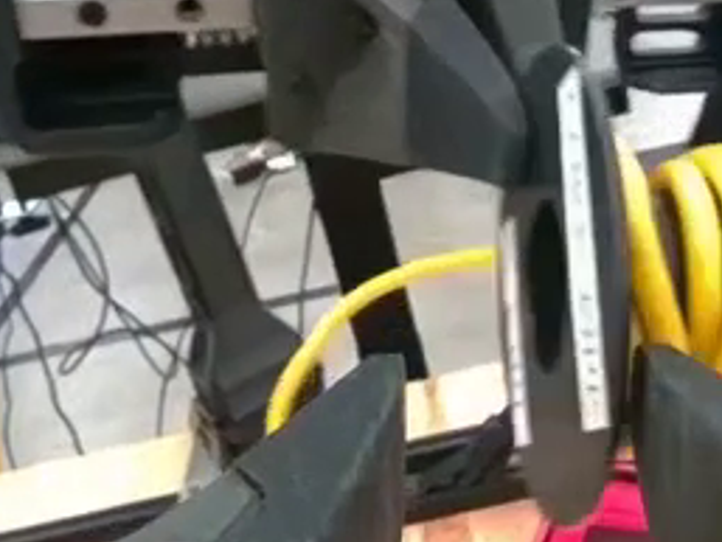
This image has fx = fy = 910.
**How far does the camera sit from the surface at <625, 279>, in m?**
0.118 m

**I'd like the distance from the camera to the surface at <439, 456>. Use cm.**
69.4 cm

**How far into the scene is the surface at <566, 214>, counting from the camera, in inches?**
4.8 in

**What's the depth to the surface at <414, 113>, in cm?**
17.2 cm

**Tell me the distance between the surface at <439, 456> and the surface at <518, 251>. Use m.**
0.574 m

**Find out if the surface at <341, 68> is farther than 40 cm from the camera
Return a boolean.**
False

